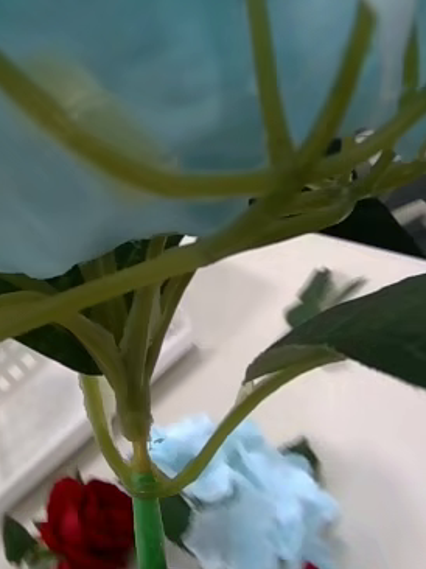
lens-to-point (341, 479) distance:
47.1 cm.
lens-to-point (302, 307) distance:
65.5 cm.
lens-to-point (330, 544) distance:
43.3 cm.
lens-to-point (338, 563) distance:
41.9 cm.
lens-to-point (38, 510) distance:
64.2 cm.
